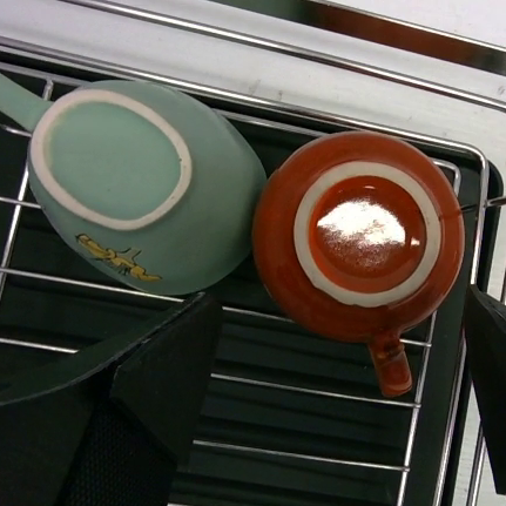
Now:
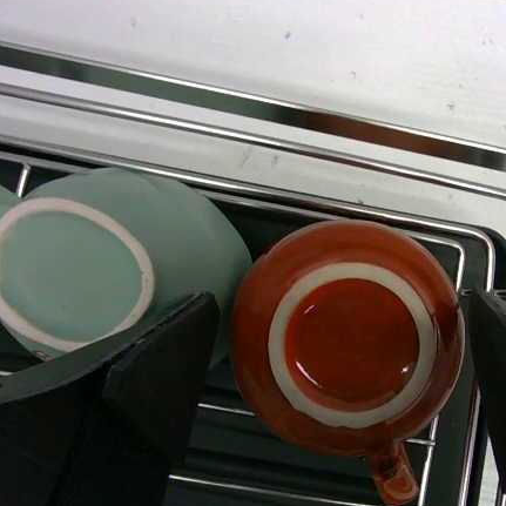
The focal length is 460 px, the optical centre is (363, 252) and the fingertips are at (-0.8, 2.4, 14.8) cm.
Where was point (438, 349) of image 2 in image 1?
[442, 242]
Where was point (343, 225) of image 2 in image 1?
[360, 131]
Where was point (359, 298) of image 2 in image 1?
[376, 193]
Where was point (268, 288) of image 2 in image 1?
[293, 184]
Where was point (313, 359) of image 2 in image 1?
[333, 243]
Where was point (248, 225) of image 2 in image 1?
[259, 149]
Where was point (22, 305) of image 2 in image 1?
[72, 187]
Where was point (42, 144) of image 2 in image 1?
[66, 57]
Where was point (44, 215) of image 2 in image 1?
[90, 105]
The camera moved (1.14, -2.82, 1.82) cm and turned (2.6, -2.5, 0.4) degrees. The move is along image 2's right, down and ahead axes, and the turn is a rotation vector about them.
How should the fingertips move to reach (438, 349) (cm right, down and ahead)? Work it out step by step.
In image 1: (442, 242)
Lens distortion: small
Without the rotation = (442, 242) rotated by (-2.6, 2.5, -0.4) degrees = (463, 262)
Shift in y = 262 - 349 = -87 px
Pixels from centre = 262 - 252 = 10 px
Depth = (focal length * move down - pixels from centre * move ahead) / shift = (460 * (-2.82) - 10 * 1.82) / (-87) = (-1297.2 - 18.2) / (-87) = -1315.4 / (-87) = 15.1 cm
Right of the camera = (x - centre x) * depth / focal length = (438 - 363) * 15.1 / 460 = 2.5 cm
Down from the camera = (y - centre y) * depth / focal length = (349 - 252) * 15.1 / 460 = 3.2 cm
From the fingertips = (right, down, depth) - fingertips = (2.5, 3.2, 15.1) - (-0.8, 2.4, 14.8) = (3.3, 0.8, 0.3) cm
Between the fingers? maybe
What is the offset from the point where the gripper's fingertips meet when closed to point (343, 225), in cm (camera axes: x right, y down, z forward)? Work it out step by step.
In image 1: (360, 131)
Lens distortion: small
Without the rotation = (360, 131) rotated by (-2.6, 2.5, -0.4) degrees = (379, 153)
Shift in y = 153 - 225 = -72 px
Pixels from centre = 153 - 252 = -99 px
Depth = (focal length * move down - pixels from centre * move ahead) / shift = (460 * (-2.82) - (-99) * 1.82) / (-72) = (-1297.2 - (-180.18)) / (-72) = -1117.02 / (-72) = 15.5 cm
Right of the camera = (x - centre x) * depth / focal length = (343 - 363) * 15.5 / 460 = -0.7 cm
Down from the camera = (y - centre y) * depth / focal length = (225 - 252) * 15.5 / 460 = -0.9 cm
From the fingertips = (right, down, depth) - fingertips = (-0.7, -0.9, 15.5) - (-0.8, 2.4, 14.8) = (0.1, -3.3, 0.7) cm
Between the fingers? no
